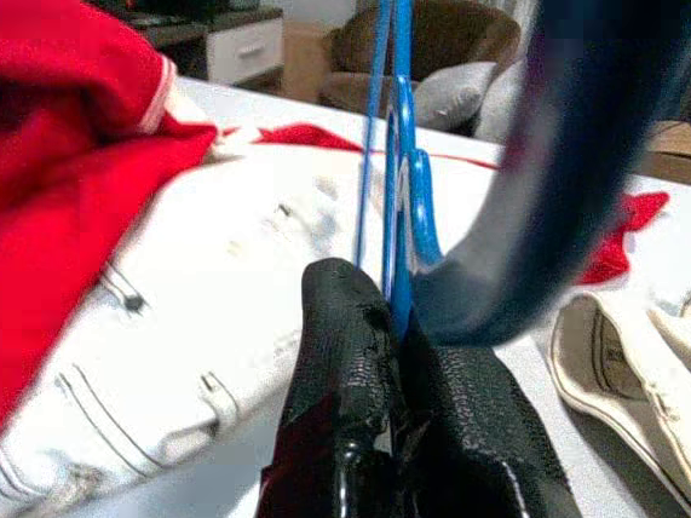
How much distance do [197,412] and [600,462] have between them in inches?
7.68

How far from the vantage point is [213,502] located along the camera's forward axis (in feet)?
0.697

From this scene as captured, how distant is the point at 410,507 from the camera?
0.215 feet

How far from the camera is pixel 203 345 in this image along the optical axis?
0.206 m

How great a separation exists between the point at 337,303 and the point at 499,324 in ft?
0.087

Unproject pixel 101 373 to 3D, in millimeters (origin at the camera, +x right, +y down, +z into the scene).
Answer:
(-94, 44, 190)

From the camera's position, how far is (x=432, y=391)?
6.5 centimetres

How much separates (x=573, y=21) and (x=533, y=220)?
0.073 feet

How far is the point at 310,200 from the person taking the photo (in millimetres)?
268

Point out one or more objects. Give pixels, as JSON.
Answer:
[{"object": "blue hanger", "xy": [393, 143]}]

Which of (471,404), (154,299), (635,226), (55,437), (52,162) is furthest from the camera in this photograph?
(635,226)

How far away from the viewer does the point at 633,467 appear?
0.240 meters

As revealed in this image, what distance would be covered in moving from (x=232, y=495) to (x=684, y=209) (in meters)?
0.503

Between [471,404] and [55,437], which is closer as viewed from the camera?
[471,404]

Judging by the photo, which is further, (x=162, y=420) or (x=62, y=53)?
(x=62, y=53)

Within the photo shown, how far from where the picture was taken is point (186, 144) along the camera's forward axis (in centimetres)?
30.7

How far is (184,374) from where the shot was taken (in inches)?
7.77

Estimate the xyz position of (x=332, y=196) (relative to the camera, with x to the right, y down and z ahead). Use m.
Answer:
(-0.007, -0.035, 0.273)
